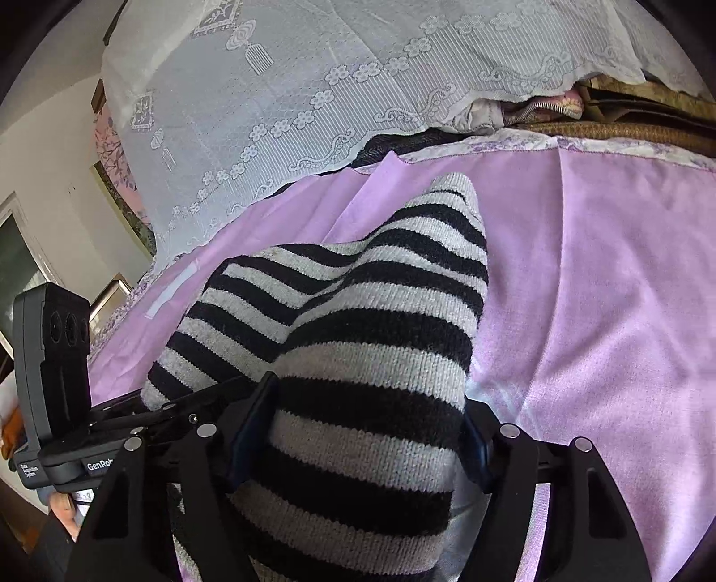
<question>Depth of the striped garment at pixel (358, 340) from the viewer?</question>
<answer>3.7 in</answer>
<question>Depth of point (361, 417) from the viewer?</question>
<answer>3.1 in</answer>
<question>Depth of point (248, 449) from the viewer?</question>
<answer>3.0 in</answer>
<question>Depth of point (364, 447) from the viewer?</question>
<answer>2.9 in</answer>
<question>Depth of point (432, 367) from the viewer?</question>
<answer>3.3 in</answer>
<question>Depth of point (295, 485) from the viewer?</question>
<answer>2.8 in</answer>
